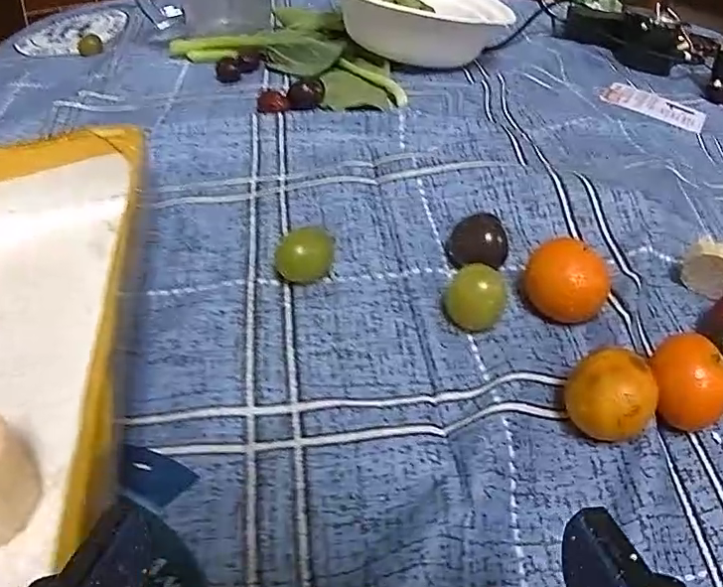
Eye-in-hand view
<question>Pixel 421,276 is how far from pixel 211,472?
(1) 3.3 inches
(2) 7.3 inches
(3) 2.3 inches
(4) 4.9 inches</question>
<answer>(4) 4.9 inches</answer>
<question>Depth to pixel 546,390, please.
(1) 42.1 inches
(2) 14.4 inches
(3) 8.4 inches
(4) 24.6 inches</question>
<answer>(3) 8.4 inches</answer>
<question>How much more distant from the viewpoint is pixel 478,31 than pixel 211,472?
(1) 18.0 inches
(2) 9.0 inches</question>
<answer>(2) 9.0 inches</answer>
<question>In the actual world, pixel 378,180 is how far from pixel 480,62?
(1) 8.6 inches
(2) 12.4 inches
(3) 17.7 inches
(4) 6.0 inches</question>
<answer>(1) 8.6 inches</answer>
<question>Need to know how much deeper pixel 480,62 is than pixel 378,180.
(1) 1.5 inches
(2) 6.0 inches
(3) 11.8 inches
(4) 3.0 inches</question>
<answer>(2) 6.0 inches</answer>
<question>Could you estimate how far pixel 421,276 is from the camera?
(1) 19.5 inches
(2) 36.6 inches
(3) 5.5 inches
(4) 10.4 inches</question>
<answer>(4) 10.4 inches</answer>
